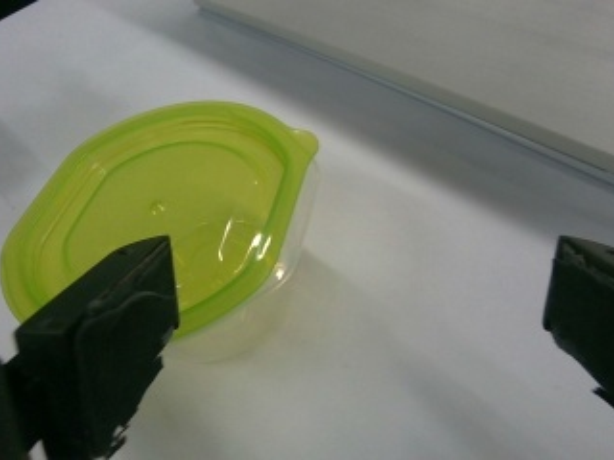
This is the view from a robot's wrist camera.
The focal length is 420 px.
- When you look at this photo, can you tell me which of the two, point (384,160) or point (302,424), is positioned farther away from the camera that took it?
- Point (384,160).
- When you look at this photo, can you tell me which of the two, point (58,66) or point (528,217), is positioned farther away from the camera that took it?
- Point (58,66).
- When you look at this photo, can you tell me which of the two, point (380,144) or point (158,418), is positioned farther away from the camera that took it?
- Point (380,144).
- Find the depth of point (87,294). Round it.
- Point (87,294) sits about 7 cm away.
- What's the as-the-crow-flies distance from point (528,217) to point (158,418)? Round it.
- Best guess: 18 cm.
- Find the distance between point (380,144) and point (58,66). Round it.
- It comes to 29 cm.
